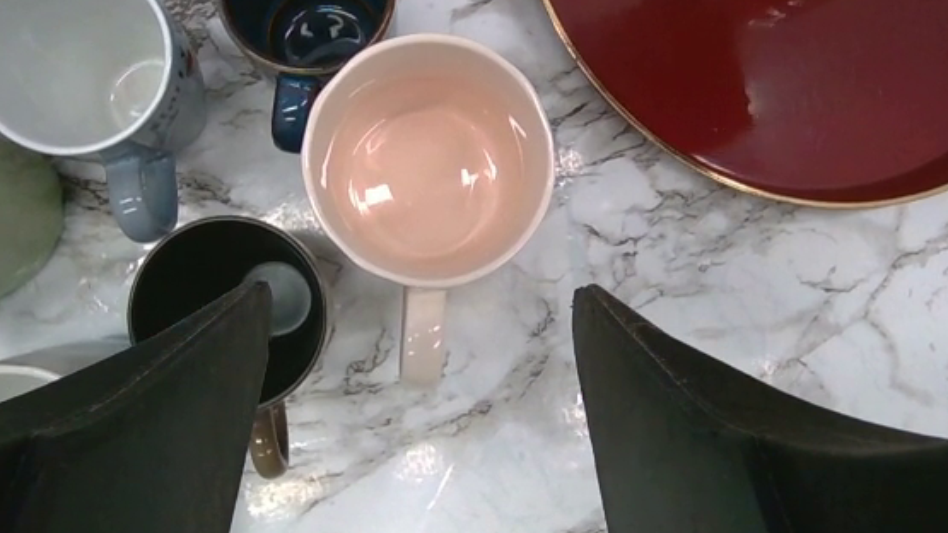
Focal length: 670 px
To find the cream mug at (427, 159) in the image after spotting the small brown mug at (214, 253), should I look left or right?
right
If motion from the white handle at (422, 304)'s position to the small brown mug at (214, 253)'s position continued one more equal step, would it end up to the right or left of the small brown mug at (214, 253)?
left
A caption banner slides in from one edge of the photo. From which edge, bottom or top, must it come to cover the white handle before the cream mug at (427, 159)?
bottom
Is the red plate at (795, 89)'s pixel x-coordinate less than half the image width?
no
